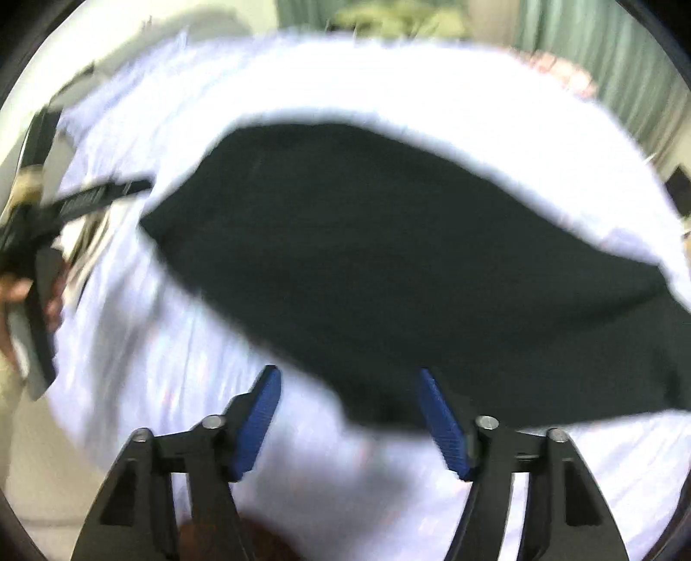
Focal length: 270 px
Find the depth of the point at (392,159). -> 266 mm
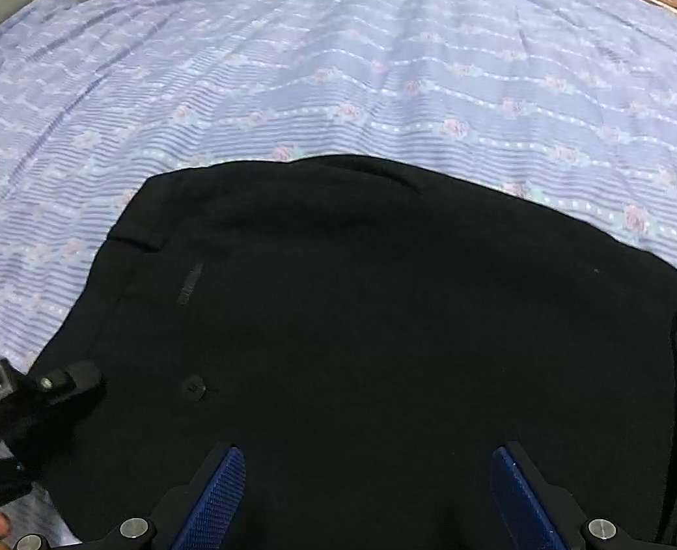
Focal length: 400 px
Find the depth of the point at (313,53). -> 372 mm
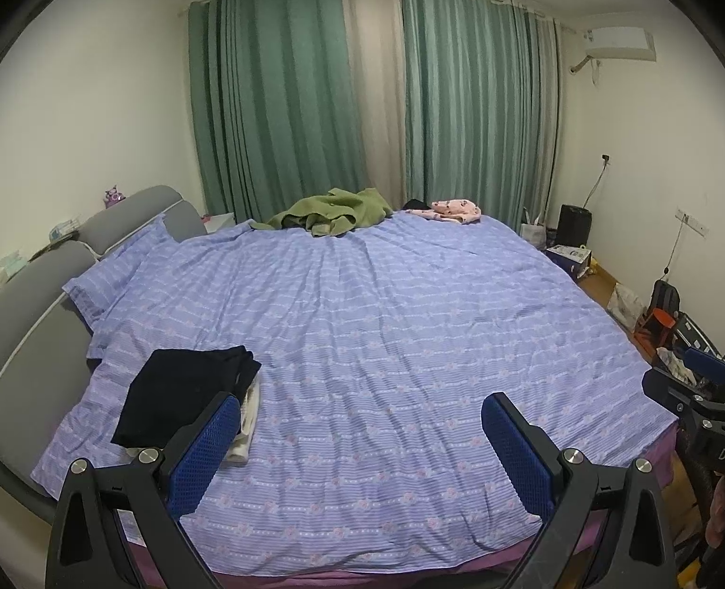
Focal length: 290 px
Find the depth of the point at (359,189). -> 2299 mm
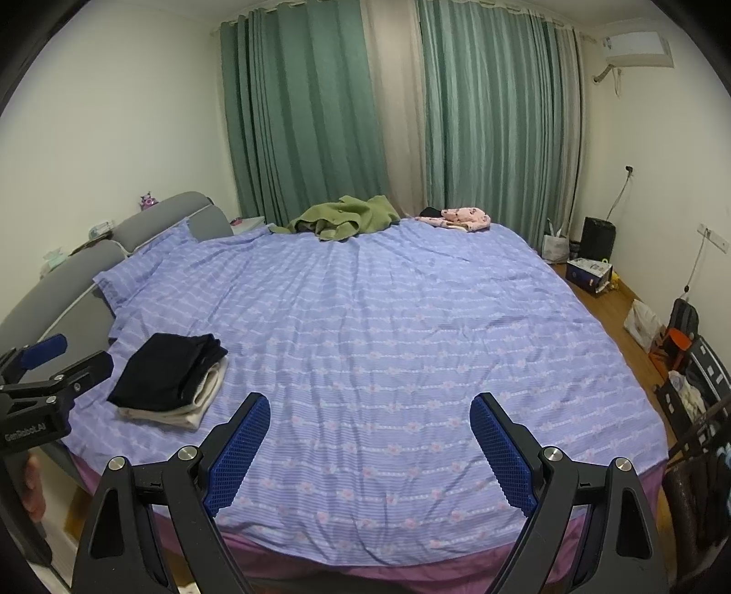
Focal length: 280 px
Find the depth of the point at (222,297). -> 981 mm
